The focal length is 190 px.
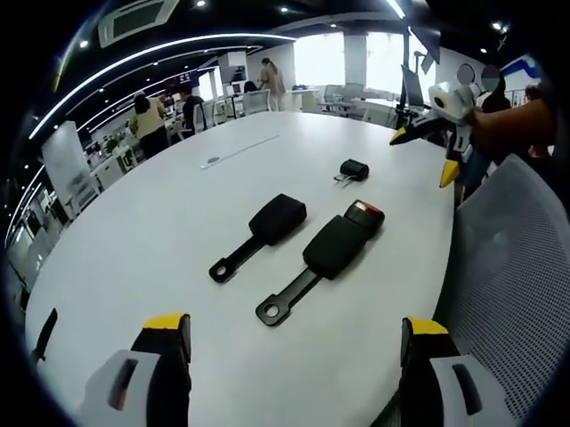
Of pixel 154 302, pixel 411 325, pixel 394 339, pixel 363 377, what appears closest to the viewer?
pixel 411 325

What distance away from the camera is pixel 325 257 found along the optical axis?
0.203 meters

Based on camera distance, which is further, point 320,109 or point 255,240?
point 320,109

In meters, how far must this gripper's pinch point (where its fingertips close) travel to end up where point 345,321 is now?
0.083

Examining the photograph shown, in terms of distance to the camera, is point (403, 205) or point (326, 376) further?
point (403, 205)

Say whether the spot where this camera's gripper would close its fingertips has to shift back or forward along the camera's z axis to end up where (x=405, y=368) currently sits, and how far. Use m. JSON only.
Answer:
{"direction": "back", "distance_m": 0.060}

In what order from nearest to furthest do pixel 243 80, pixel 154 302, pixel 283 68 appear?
pixel 154 302
pixel 243 80
pixel 283 68

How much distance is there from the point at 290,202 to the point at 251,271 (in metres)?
0.108

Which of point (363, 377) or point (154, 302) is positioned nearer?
point (363, 377)

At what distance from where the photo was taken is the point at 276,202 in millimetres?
264

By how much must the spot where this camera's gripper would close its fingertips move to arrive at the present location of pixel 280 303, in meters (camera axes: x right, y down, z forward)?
(-0.018, 0.021, 0.070)

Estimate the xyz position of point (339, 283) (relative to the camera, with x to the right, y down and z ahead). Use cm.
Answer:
(5.0, 6.3, 20.4)

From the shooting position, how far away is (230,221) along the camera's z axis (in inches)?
11.28

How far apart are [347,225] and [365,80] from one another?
466.6cm

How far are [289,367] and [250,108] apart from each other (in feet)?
10.870

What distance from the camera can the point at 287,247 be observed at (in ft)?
0.805

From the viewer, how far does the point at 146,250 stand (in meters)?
0.251

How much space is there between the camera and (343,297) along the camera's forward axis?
0.192 metres

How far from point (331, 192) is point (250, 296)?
221 mm

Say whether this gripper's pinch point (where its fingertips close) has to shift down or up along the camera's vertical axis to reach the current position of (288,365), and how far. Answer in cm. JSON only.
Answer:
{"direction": "down", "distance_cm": 7.0}

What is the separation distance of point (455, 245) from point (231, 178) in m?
0.460

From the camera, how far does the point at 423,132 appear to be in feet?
0.823

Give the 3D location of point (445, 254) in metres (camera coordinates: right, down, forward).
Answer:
(0.223, 0.040, 0.214)

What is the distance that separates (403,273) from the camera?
0.204m

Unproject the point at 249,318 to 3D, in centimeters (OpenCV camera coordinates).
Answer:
(-4.8, 9.5, 18.0)

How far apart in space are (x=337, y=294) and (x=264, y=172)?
0.300m

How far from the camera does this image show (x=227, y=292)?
0.202 metres
